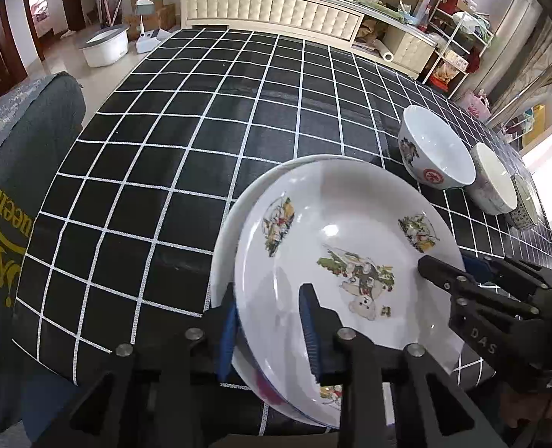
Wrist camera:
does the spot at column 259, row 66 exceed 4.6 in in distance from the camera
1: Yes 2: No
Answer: 1: Yes
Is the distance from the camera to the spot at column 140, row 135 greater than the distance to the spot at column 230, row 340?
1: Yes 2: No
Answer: 1: Yes
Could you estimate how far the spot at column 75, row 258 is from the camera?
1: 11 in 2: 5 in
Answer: 2: 5 in
